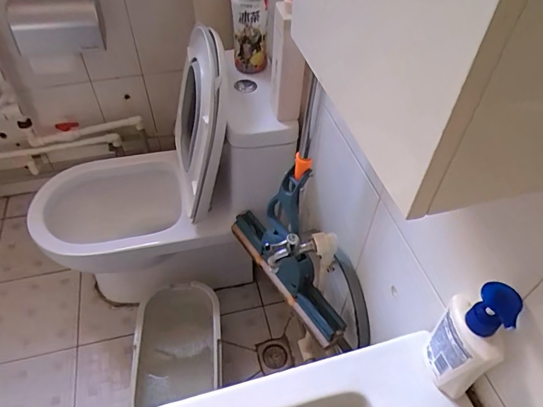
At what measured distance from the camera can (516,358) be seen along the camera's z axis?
1.337ft

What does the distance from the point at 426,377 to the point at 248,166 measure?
2.049 feet

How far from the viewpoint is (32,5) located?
1482 mm

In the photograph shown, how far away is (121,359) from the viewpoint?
4.256ft

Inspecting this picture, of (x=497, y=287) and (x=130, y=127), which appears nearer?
(x=497, y=287)

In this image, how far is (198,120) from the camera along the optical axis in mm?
926

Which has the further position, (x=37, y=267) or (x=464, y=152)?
(x=37, y=267)

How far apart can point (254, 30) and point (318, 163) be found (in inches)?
15.17

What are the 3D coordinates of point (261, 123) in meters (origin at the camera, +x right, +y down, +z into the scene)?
(-0.021, -0.178, 0.913)

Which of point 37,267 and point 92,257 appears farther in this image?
point 37,267

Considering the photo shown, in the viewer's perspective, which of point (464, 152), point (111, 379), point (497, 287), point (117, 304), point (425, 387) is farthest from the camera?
point (117, 304)

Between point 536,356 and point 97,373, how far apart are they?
4.078 feet

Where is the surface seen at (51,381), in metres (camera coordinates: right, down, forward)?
(-0.669, 0.543, 1.248)

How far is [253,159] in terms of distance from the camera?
37.89 inches

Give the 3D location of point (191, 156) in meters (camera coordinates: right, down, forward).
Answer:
(-0.198, -0.117, 1.016)

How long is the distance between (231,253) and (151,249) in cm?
23.3

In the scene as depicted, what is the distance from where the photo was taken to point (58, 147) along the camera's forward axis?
5.472ft

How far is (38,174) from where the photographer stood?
1.750 m

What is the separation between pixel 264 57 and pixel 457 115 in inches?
33.36

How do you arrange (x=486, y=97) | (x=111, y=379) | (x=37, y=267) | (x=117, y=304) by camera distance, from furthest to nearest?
(x=37, y=267)
(x=117, y=304)
(x=111, y=379)
(x=486, y=97)

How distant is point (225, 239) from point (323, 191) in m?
0.488

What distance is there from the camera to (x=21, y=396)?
122.0 centimetres

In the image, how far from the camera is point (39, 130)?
5.215 ft
